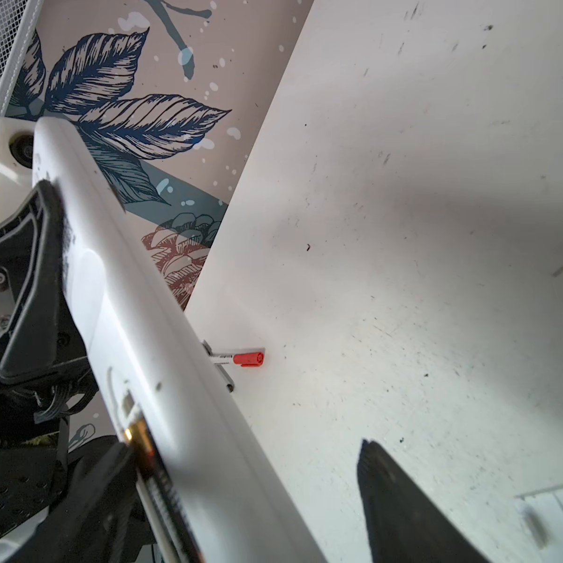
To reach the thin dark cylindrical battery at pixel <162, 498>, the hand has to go left.
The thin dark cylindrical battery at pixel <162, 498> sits 81 mm from the camera.
